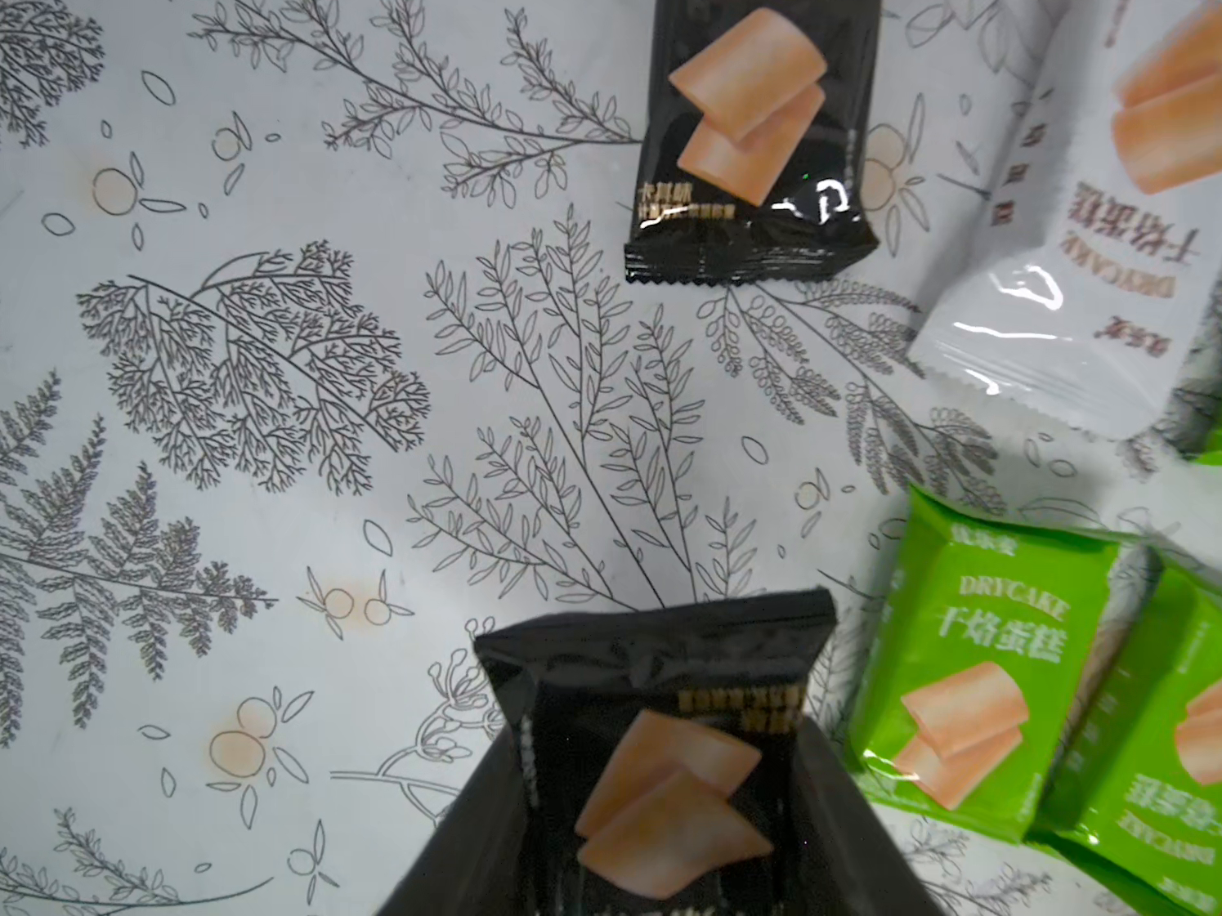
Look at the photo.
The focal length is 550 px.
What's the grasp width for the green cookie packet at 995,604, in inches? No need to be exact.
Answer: 2 inches
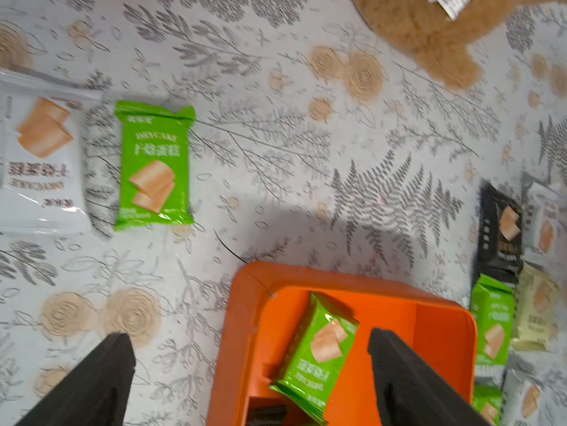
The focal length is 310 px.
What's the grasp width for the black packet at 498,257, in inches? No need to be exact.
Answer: 2 inches
